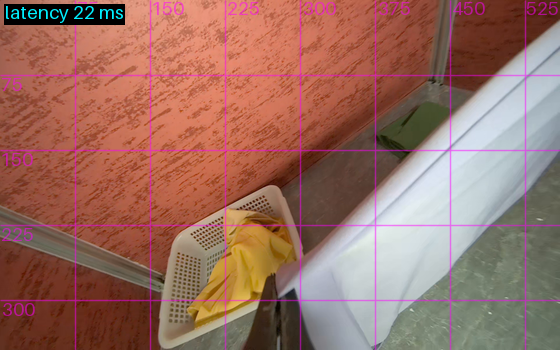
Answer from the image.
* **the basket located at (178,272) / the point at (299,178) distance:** 439 mm
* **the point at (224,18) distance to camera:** 383 mm
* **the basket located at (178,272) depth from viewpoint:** 527 mm
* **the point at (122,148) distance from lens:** 428 mm
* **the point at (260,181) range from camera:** 649 mm
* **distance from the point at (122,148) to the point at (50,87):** 136 mm
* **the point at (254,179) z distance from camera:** 634 mm
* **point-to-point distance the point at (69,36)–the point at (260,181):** 491 mm
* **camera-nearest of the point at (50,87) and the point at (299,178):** the point at (50,87)
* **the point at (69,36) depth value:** 313 mm
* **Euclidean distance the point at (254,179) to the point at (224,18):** 393 mm
